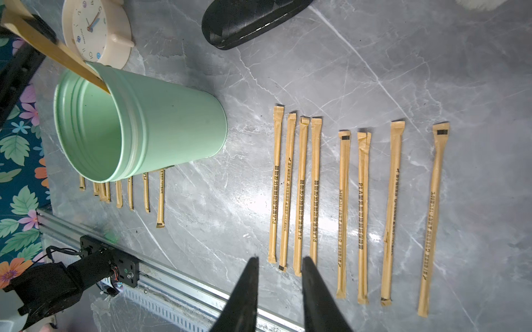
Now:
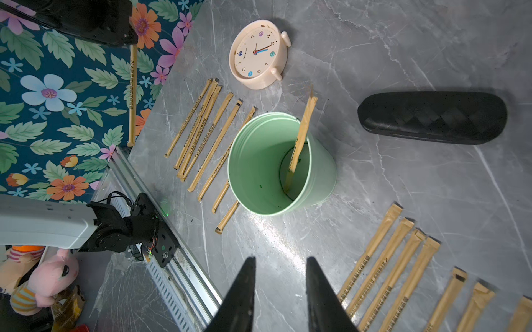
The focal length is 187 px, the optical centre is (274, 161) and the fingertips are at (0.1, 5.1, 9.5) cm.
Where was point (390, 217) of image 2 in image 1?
[277, 120]
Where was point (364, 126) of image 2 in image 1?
[215, 45]
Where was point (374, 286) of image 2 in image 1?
[292, 188]
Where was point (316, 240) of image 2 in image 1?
[236, 180]
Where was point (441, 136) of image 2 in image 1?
[273, 13]
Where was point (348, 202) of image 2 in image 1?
[243, 129]
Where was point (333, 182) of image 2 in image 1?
[224, 119]
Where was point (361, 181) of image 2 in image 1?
[244, 102]
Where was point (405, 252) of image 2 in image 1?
[301, 144]
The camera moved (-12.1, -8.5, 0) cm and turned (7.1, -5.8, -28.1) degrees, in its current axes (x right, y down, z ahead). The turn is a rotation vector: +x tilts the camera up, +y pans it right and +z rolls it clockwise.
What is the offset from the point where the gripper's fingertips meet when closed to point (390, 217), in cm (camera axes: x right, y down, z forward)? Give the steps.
Match in image 1: (277, 120)
Lens distortion: small
Without the rotation = (277, 120) rotated by (-7.1, 5.8, 28.1) degrees = (308, 153)
Parallax in x = 308 - 390 = -82 px
Pixels from centre = 308 - 274 = 34 px
Depth = (focal length * move right - pixels from centre * move ahead) / parallax = (187 * (-12.1) - 34 * 0) / (-82) = (-2262.7 - 0) / (-82) = -2262.7 / (-82) = 27.6 cm
Right of the camera: about 17.1 cm
Down from the camera: about 7.7 cm
From the fingertips = (right, down, depth) - fingertips = (17.1, 7.7, 27.6) - (0.1, 5.1, 9.5) = (17.0, 2.6, 18.1) cm
Between the fingers? no
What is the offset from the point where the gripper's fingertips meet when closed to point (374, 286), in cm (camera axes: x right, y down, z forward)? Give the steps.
Match in image 1: (292, 188)
Lens distortion: small
Without the rotation = (292, 188) rotated by (-7.1, 5.8, 28.1) degrees = (290, 222)
Parallax in x = 290 - 374 = -84 px
Pixels from centre = 290 - 274 = 16 px
Depth = (focal length * move right - pixels from centre * move ahead) / parallax = (187 * (-12.1) - 16 * 0) / (-84) = (-2262.7 - 0) / (-84) = -2262.7 / (-84) = 26.9 cm
Right of the camera: about 14.3 cm
Down from the camera: about 16.8 cm
From the fingertips = (right, down, depth) - fingertips = (14.3, 16.8, 26.9) - (0.1, 5.1, 9.5) = (14.2, 11.7, 17.4) cm
Between the fingers? no
